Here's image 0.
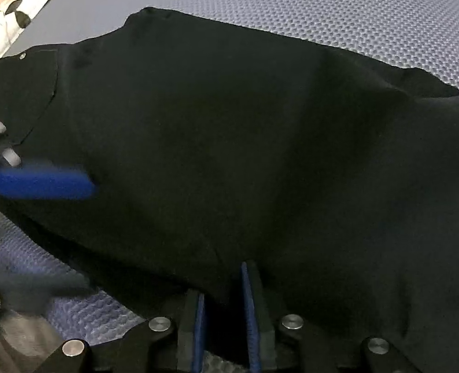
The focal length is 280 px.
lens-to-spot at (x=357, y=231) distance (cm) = 12.2
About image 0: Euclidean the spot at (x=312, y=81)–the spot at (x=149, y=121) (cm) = 10.5
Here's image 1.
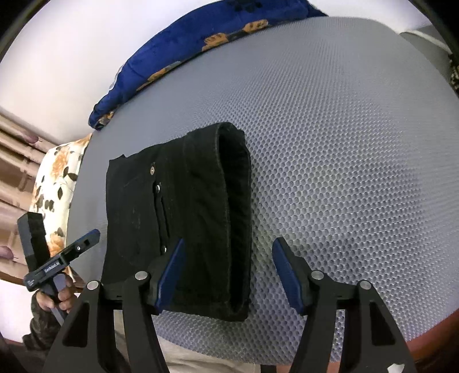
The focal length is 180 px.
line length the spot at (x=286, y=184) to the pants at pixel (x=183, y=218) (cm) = 10.0
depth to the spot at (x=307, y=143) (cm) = 16.1
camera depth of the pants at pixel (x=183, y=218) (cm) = 15.2
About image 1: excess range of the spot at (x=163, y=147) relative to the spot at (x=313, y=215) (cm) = 3.4
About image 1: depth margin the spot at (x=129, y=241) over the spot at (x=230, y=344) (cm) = 8.0
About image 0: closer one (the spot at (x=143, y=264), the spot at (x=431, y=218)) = spot at (x=431, y=218)
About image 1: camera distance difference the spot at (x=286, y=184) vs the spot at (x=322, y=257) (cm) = 3.5
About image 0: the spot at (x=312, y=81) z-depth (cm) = 15.8
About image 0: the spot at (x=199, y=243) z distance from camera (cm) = 13.9
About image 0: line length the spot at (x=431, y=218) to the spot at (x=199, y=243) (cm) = 11.9
